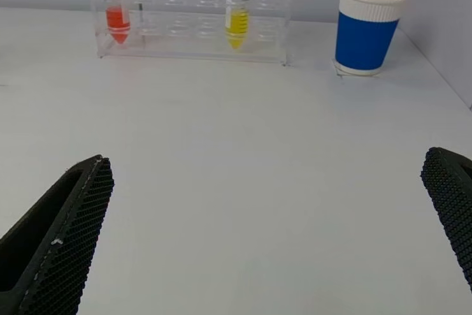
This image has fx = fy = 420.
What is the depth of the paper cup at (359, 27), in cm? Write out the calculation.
True size ≈ 6.2 cm
Edges: (338, 26), (394, 31)
Apparent size = √((394 − 338)² + (31 − 26)²) = 56 px
Depth = focal length × true size / apparent size = 420 × 6.2 / 56 = 46.5 cm
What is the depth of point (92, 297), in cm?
24.7
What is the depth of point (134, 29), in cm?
51.4
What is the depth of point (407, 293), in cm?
25.9
